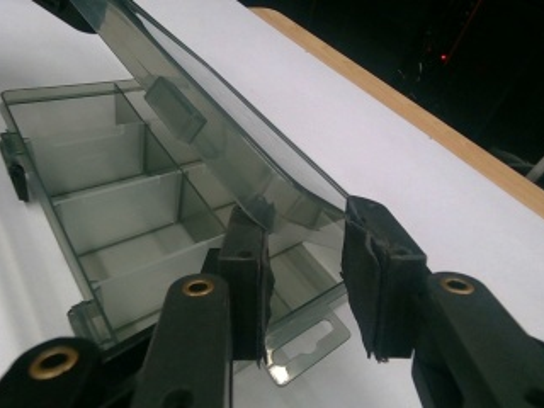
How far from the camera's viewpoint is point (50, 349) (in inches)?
2.23

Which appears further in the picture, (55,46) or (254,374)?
(55,46)

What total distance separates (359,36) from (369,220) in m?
1.617

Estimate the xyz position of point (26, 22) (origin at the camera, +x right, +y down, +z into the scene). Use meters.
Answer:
(-0.239, -0.176, 0.357)

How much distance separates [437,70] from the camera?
1.849m

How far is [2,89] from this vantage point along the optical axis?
279 millimetres

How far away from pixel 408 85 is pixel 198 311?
6.347 feet

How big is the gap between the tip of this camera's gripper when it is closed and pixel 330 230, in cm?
1.7

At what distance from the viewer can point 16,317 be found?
16.6 centimetres

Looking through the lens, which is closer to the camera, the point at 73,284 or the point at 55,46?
the point at 73,284

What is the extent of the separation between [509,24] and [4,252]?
1838mm

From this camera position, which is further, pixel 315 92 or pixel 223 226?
pixel 315 92

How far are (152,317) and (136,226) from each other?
0.172ft

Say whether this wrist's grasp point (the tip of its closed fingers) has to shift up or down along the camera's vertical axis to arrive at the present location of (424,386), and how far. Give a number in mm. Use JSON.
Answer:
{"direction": "down", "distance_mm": 26}

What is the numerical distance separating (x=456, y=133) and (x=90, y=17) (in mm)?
423

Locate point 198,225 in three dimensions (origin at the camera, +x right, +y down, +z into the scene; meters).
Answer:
(-0.041, 0.012, 0.203)

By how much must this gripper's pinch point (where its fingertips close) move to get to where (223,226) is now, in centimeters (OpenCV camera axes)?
(-3.3, 0.3, 6.7)

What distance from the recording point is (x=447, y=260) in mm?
258

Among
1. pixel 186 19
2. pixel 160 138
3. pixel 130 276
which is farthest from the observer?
pixel 186 19

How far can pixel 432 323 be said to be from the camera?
0.066 metres

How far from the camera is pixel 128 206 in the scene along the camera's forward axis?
0.191 m

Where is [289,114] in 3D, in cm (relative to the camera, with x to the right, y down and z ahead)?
(1.7, -8.5, 35.0)

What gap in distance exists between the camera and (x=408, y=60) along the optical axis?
165.7cm

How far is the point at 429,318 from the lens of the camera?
67 mm

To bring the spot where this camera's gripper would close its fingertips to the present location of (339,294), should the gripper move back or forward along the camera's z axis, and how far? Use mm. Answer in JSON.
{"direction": "forward", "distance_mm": 59}

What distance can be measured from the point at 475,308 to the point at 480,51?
6.210 feet

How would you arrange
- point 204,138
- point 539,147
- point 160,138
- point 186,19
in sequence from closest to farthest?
point 204,138
point 160,138
point 186,19
point 539,147
